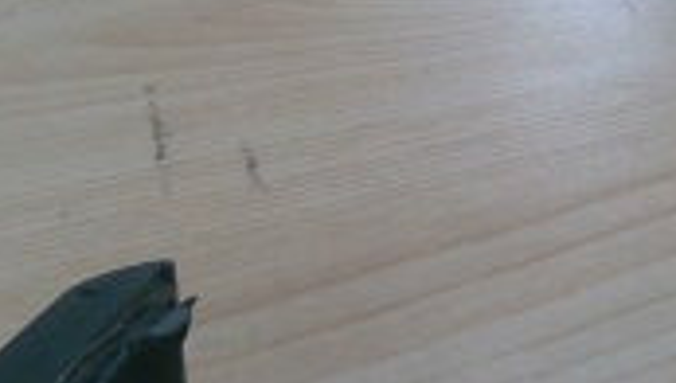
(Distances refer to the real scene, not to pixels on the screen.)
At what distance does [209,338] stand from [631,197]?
103 mm

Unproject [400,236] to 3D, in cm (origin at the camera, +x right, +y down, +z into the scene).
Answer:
(1.5, 1.1, 19.5)

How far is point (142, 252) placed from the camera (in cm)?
19.6

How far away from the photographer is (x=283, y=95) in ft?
0.759

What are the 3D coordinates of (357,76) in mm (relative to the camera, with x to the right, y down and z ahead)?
(6, -31, 235)

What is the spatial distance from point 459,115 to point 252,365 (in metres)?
0.089

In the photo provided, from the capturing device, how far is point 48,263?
0.195 meters

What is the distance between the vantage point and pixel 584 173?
205 mm

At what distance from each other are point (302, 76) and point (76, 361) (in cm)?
16.6

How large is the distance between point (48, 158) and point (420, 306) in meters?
0.102

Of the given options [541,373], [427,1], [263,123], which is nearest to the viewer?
[541,373]

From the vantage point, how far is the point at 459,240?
193 mm

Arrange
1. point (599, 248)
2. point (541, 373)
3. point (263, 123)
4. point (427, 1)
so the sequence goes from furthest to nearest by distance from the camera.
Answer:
point (427, 1) > point (263, 123) > point (599, 248) > point (541, 373)

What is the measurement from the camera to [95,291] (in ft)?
0.301

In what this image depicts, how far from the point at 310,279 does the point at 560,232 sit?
0.059 m

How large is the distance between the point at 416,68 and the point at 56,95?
9.6 cm

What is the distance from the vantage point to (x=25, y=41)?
253mm

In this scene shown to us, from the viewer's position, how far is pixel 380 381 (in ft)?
0.554

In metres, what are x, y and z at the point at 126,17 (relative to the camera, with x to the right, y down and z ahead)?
(-0.061, -0.050, 0.259)

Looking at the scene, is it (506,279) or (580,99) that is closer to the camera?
(506,279)

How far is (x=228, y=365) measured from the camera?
174mm

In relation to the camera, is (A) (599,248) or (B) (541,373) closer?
(B) (541,373)

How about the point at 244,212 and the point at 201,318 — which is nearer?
the point at 201,318
